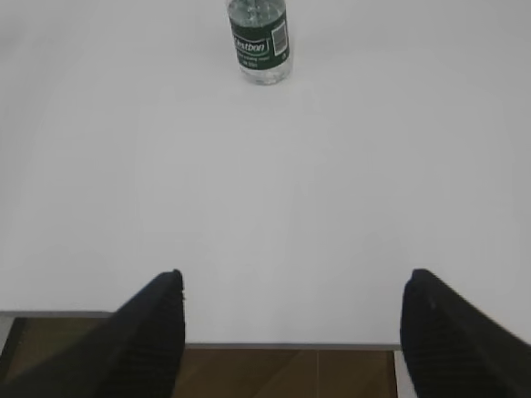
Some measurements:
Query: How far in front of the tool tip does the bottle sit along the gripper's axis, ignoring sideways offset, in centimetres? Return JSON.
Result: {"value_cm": 34.9}
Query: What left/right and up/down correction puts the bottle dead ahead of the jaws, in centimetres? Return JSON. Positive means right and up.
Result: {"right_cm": -2.2, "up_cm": 4.7}
